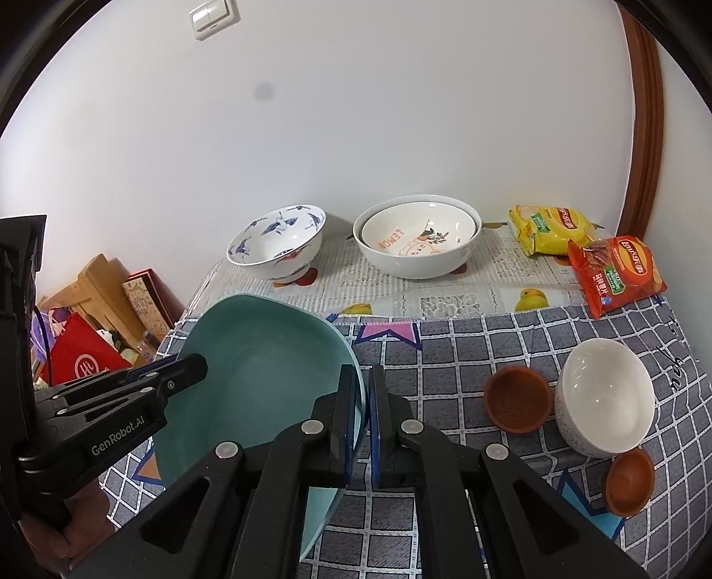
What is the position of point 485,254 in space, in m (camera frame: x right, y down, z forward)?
(0.202, -0.080, 0.412)

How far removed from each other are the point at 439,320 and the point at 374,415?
0.869ft

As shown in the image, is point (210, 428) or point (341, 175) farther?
point (341, 175)

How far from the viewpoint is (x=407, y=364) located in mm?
301

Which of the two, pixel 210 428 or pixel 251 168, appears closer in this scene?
pixel 210 428

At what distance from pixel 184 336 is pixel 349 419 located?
445 millimetres

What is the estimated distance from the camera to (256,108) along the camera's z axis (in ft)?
1.22

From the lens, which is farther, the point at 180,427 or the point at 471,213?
the point at 471,213

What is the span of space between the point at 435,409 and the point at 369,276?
0.770 ft

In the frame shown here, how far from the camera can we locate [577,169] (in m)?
0.37

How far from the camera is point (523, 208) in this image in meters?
0.40

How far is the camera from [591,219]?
1.419ft

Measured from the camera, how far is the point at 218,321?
6.43 inches

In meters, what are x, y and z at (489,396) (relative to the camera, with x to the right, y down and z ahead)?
(0.121, 0.088, 0.229)

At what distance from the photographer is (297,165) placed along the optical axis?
0.45 meters

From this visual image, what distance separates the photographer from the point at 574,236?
0.35 metres

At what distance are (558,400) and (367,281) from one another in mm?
308
